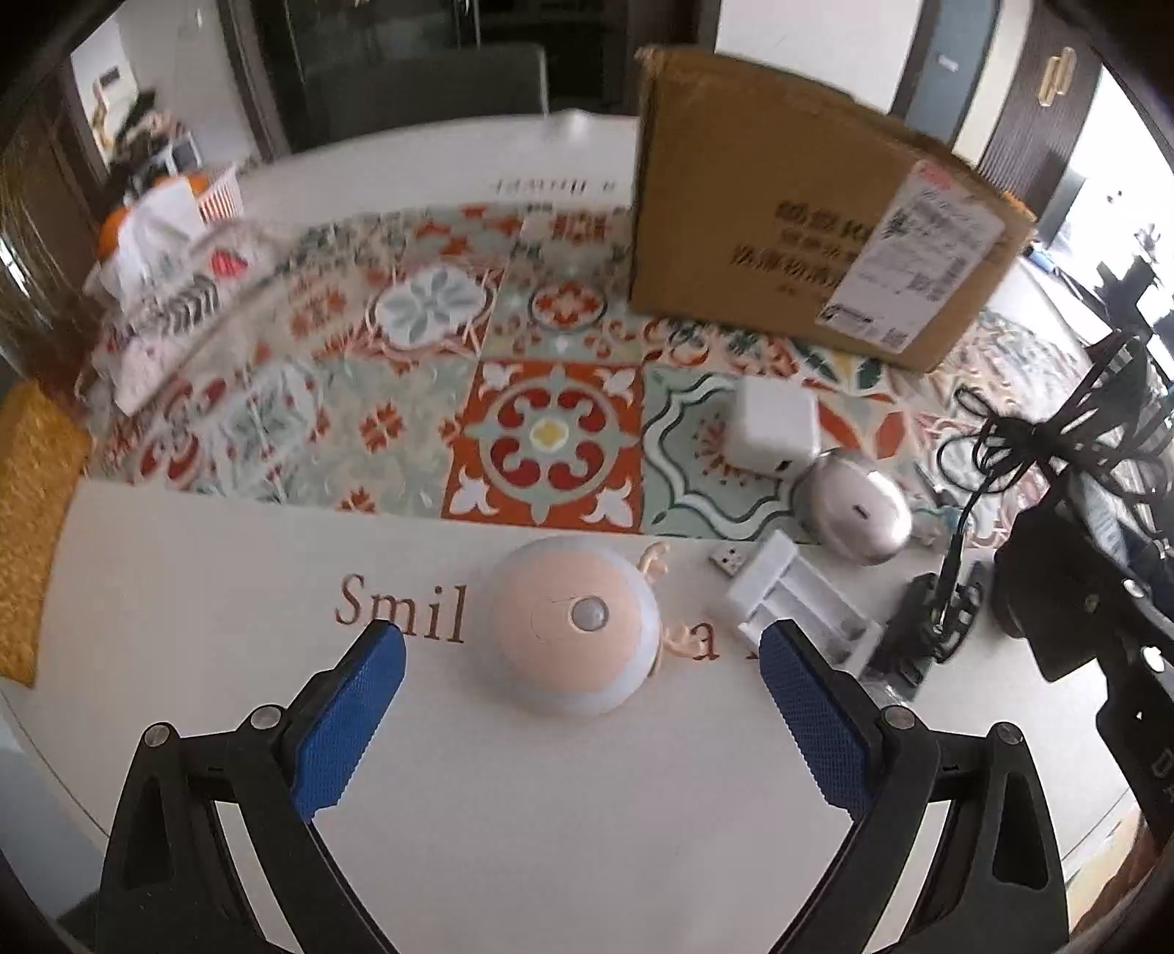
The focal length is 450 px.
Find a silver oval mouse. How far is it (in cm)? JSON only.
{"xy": [858, 505], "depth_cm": 17.9}
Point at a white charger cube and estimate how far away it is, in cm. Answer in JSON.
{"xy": [773, 430], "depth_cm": 19.4}
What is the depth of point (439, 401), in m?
0.232
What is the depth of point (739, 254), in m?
0.202
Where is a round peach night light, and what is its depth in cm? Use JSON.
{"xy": [574, 635], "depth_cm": 15.0}
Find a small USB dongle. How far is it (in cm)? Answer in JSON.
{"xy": [728, 561], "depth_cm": 19.5}
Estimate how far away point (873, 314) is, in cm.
21.1
